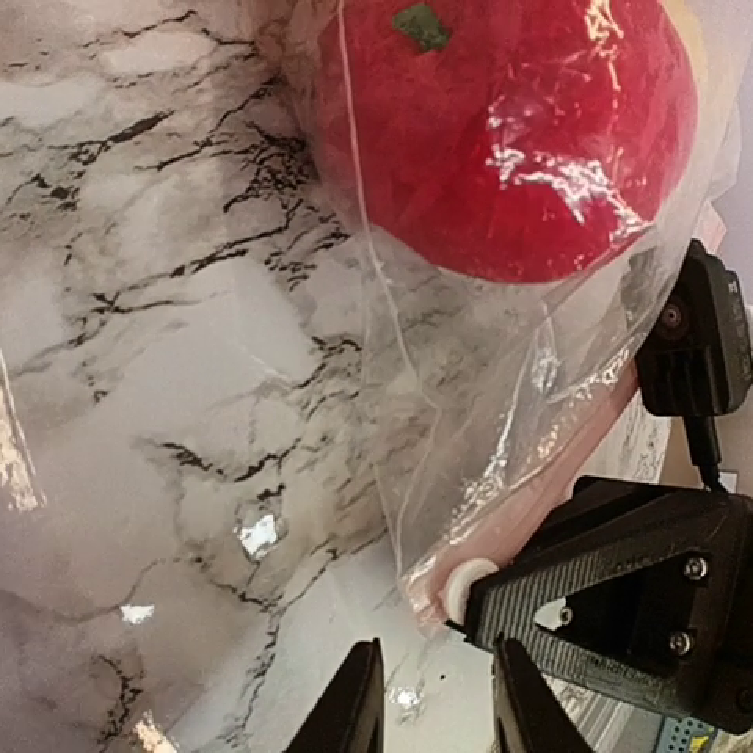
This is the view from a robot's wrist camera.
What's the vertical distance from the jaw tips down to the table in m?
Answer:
0.034 m
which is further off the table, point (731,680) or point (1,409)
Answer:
Point (731,680)
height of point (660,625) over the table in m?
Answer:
0.063 m
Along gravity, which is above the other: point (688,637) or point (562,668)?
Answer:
Point (688,637)
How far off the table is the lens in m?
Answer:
0.088 m
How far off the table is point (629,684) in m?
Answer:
0.061 m
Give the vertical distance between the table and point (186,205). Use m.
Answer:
0.000 m
